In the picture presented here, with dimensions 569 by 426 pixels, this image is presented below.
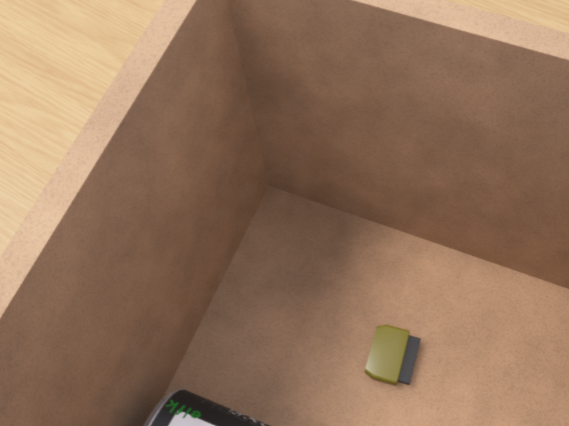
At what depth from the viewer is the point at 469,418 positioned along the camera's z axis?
0.457 meters

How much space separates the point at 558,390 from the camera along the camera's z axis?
46.0 centimetres

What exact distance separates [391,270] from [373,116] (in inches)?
5.38

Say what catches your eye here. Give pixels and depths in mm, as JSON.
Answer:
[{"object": "plug", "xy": [392, 355], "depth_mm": 470}]

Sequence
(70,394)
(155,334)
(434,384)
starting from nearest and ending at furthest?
(70,394) → (155,334) → (434,384)

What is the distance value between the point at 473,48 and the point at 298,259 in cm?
22.8

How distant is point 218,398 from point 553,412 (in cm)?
21.0

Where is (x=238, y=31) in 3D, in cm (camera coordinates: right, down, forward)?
(-2.4, -9.5, 39.3)

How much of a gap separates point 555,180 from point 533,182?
0.043 ft

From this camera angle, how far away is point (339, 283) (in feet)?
1.658

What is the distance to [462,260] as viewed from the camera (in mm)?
505

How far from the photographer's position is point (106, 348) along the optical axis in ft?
1.233

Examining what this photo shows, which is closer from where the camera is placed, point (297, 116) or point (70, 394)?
point (70, 394)

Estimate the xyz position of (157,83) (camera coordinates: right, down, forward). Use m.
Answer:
(-0.056, -0.058, 0.334)

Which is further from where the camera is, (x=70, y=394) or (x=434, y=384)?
(x=434, y=384)

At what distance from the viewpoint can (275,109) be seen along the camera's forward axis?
1.463 ft

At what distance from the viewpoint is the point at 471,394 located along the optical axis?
0.464m

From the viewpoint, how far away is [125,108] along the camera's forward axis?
318 millimetres
